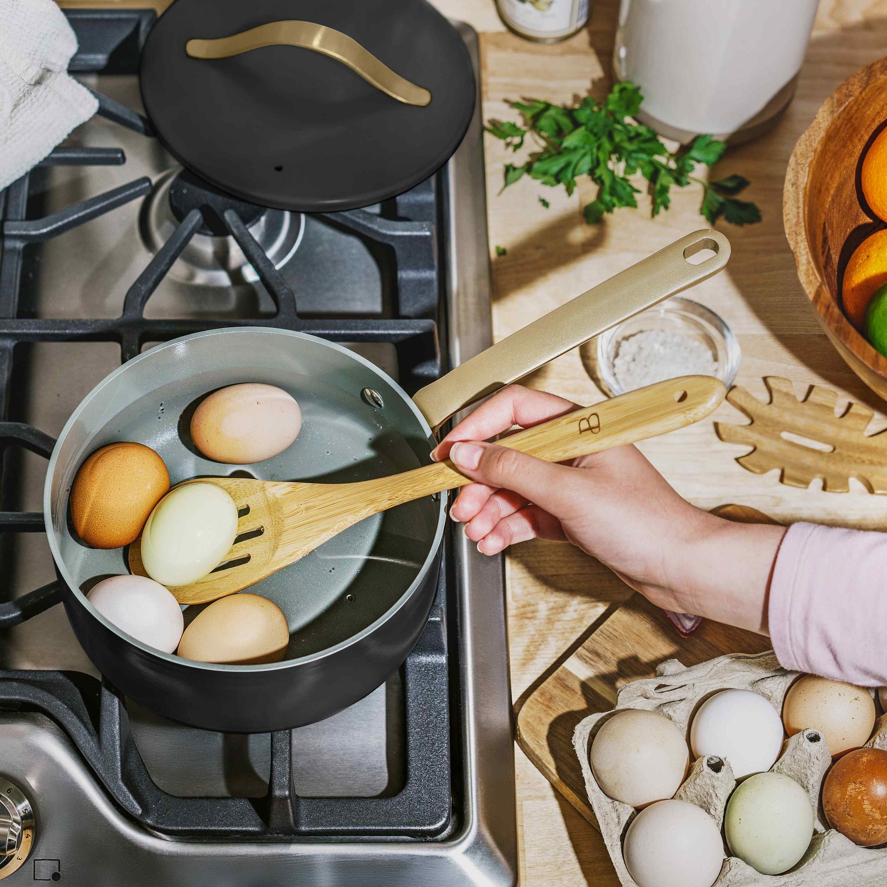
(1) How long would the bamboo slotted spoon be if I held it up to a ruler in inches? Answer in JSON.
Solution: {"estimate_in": 12.0}
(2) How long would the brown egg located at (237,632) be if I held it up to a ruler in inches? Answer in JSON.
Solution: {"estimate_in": 2.1}
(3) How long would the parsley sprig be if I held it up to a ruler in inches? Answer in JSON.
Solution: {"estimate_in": 6.7}
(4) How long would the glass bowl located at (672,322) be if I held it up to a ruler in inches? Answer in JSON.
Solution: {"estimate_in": 3.1}
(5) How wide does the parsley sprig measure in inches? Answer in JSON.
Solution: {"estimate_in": 3.3}
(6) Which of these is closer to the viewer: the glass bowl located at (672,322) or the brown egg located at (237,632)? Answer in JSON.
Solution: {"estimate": "brown egg"}
